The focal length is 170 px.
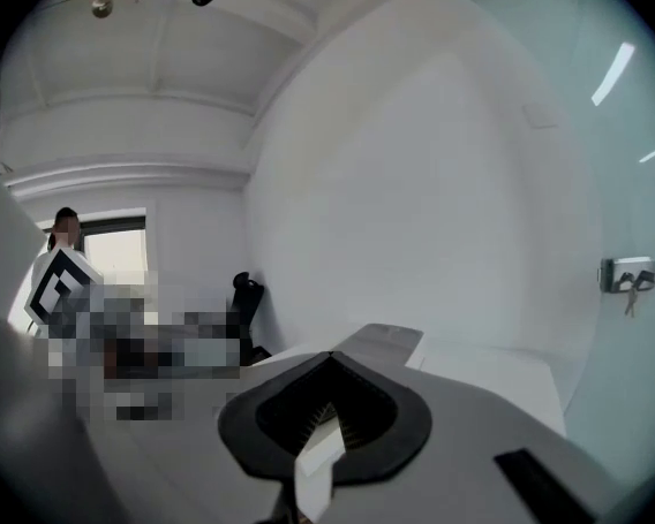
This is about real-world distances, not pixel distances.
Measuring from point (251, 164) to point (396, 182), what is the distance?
1571mm

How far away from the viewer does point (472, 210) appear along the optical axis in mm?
406

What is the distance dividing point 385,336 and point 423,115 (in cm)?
74.1

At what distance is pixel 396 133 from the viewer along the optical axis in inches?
21.28

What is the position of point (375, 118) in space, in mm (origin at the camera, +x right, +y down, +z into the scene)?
(193, -594, 587)

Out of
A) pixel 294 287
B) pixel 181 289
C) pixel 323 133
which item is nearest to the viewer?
pixel 323 133

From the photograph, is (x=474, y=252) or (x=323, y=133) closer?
(x=474, y=252)

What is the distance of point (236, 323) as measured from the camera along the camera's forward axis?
1473 mm

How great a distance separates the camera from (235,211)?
71.71 inches

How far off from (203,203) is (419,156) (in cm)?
201.6

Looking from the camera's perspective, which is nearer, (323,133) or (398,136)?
(398,136)

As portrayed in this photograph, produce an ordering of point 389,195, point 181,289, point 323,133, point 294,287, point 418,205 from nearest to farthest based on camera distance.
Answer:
1. point 418,205
2. point 389,195
3. point 323,133
4. point 294,287
5. point 181,289

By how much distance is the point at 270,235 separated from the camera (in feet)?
4.437

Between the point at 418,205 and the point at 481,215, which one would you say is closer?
the point at 481,215

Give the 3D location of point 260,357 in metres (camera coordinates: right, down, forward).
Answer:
(-0.814, 1.143, 1.850)

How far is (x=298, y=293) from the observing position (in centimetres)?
113.4

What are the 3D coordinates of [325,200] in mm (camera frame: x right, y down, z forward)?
(-9, -310, 855)

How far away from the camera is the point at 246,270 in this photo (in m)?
1.872

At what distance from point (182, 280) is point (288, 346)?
1.275m

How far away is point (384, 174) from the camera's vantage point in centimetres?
60.4

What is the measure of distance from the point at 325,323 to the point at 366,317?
0.301 meters

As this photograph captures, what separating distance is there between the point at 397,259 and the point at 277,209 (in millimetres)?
963

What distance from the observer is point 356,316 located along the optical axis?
0.780 metres
